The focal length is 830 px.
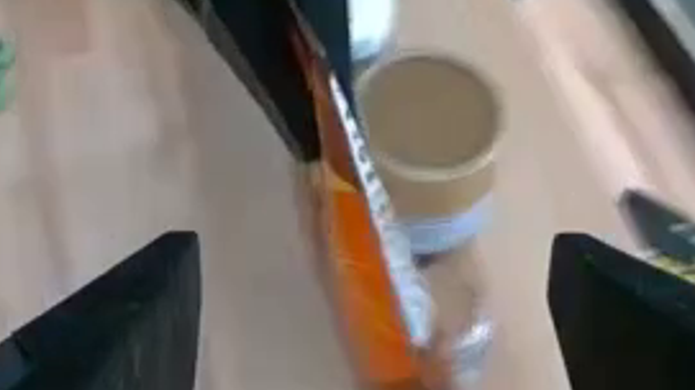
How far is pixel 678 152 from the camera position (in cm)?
59.6

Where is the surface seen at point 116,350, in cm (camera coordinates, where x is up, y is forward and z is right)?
(-1.3, 7.3, -2.0)

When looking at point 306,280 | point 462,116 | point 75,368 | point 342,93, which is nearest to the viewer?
point 75,368

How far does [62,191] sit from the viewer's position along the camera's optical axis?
0.57 m

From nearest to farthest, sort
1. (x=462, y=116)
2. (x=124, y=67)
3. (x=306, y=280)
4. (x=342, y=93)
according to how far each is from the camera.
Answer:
(x=342, y=93) → (x=462, y=116) → (x=306, y=280) → (x=124, y=67)

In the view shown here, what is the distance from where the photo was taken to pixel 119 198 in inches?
22.50

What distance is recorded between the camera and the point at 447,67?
12.16 inches

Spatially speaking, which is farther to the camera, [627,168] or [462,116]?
[627,168]

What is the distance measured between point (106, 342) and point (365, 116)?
0.23 m

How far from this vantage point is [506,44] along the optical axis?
0.46 meters

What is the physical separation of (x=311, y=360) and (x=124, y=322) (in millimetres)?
296

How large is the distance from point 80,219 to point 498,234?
303 mm

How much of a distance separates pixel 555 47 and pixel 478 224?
0.36 meters

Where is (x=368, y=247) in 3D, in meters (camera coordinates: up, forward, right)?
(-0.010, 0.156, 0.004)

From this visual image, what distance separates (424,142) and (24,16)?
1.565 feet

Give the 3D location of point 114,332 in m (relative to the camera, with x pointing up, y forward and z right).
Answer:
(-0.012, 0.075, -0.021)

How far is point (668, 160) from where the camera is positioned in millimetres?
593

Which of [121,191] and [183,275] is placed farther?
[121,191]

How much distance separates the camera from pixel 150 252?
0.311ft

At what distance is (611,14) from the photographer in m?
0.66

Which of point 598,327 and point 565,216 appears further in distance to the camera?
point 565,216

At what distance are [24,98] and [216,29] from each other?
505 millimetres

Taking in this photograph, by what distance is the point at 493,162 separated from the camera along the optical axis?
0.29 metres
